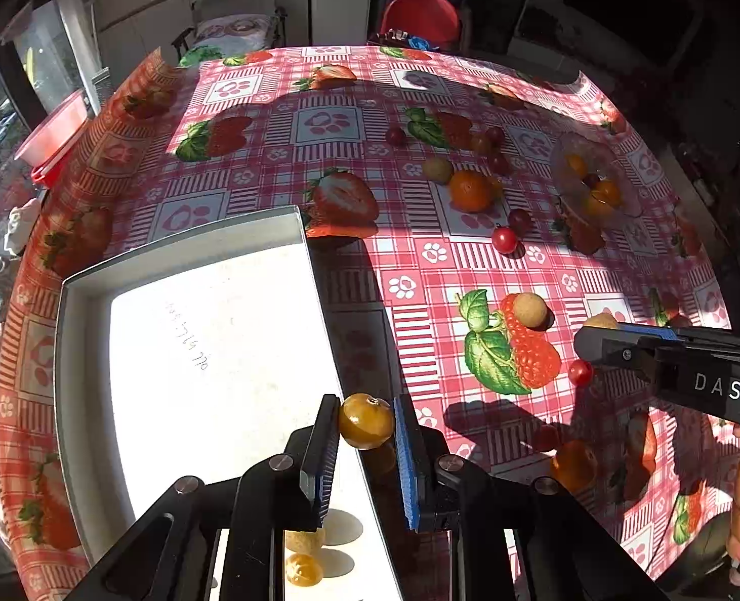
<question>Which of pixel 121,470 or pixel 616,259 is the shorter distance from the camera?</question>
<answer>Pixel 121,470</answer>
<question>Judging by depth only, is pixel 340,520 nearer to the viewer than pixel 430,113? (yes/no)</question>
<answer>Yes</answer>
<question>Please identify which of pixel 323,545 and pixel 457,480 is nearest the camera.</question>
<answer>Pixel 457,480</answer>
